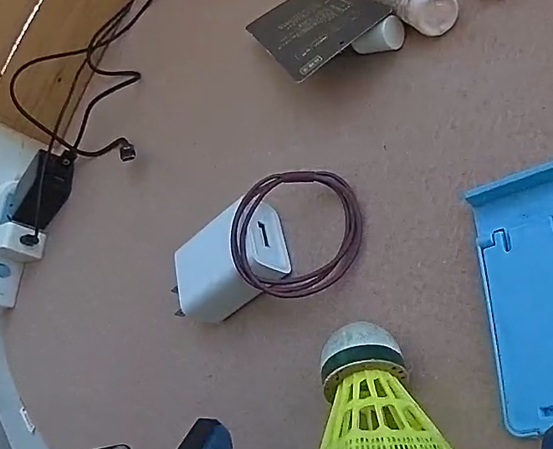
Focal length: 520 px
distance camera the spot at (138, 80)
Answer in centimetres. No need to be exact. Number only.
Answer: 40
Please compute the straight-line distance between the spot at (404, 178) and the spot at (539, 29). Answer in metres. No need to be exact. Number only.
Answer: 0.08
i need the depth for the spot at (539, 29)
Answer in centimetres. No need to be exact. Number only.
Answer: 16
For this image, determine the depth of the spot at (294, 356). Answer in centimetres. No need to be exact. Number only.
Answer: 19
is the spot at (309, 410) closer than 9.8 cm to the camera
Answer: no
